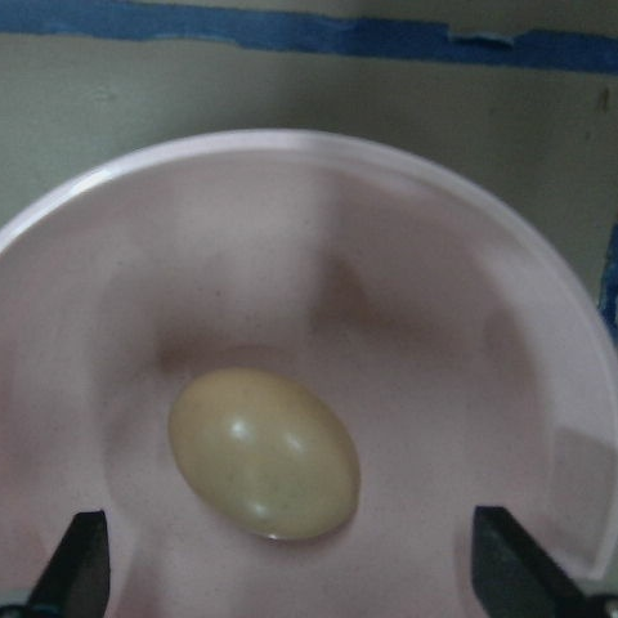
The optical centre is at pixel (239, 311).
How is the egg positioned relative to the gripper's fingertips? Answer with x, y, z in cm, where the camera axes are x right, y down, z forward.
-0.6, -2.1, -0.4
